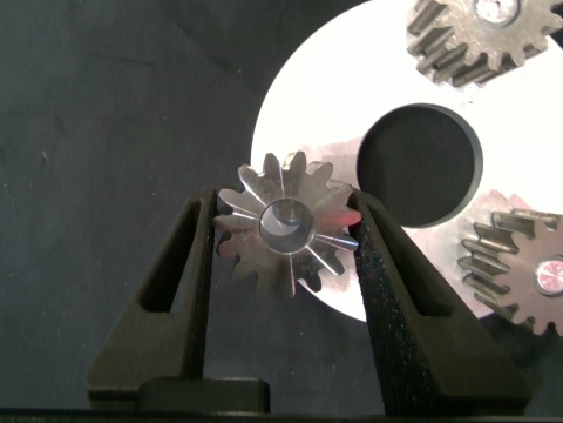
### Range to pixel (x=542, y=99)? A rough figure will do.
Approx. 16 cm.

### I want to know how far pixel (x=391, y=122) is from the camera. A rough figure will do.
Approx. 17 cm.

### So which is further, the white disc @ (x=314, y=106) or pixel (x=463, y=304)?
The white disc @ (x=314, y=106).

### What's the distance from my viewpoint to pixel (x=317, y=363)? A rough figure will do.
Approx. 18 cm.

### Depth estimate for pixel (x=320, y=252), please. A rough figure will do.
Approx. 11 cm.

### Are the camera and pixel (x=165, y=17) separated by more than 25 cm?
No.

